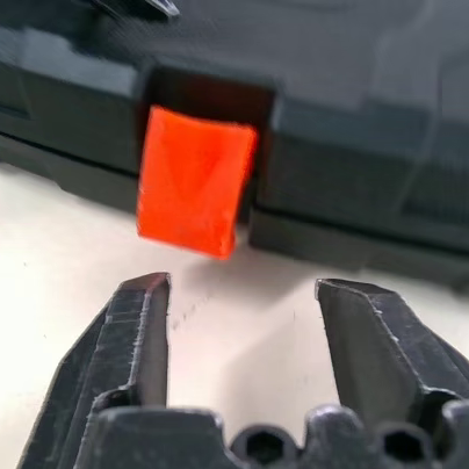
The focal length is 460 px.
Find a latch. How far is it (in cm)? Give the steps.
Pixel: (197, 179)
Edges: (178, 246), (205, 120)
Apparent size = √((205 - 178)² + (246 - 120)²) = 129 px
True size ≈ 3.3 cm
Distance from the camera = focal length · true size / apparent size = 460 · 3.3 / 129 = 11.8 cm
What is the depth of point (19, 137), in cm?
14.8
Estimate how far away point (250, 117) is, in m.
0.12
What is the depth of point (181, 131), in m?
0.11
